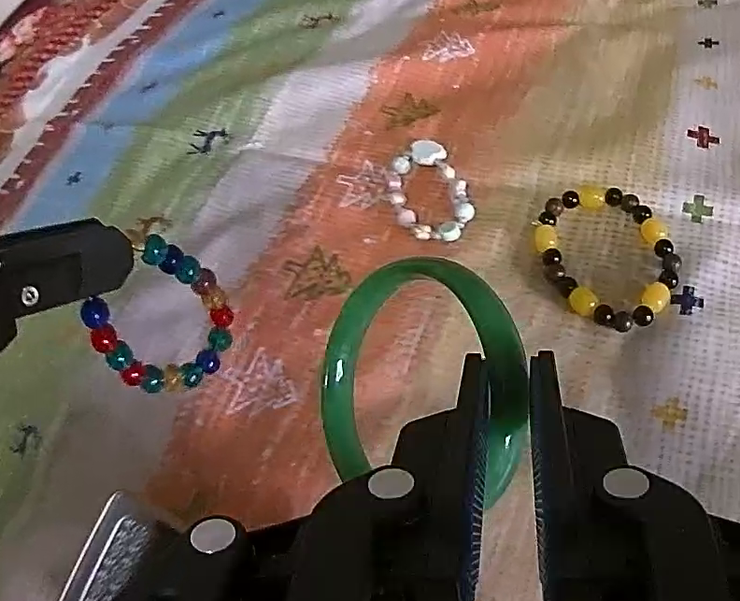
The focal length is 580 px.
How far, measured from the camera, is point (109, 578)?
195 mm

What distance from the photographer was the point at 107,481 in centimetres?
27.5

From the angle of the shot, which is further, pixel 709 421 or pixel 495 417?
pixel 709 421

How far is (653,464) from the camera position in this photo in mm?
212

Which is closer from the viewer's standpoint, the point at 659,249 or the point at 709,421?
the point at 709,421

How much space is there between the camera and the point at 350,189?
1.123ft

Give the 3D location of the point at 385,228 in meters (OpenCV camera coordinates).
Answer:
(0.008, -0.040, 0.319)

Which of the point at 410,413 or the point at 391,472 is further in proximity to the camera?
the point at 410,413

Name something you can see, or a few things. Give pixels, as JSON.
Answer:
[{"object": "green bangle", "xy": [362, 314]}]

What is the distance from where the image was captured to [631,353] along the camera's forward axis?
23.8 cm

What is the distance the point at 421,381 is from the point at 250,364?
9.1cm

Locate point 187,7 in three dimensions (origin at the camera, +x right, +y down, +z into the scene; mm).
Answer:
(-224, -314, 566)

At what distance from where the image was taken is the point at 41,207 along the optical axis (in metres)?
0.432

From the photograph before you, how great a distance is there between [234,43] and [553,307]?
387 mm

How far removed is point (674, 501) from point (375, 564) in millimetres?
42

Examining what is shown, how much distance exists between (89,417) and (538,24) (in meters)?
0.408

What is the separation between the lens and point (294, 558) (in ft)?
0.251

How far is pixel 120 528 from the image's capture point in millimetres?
198
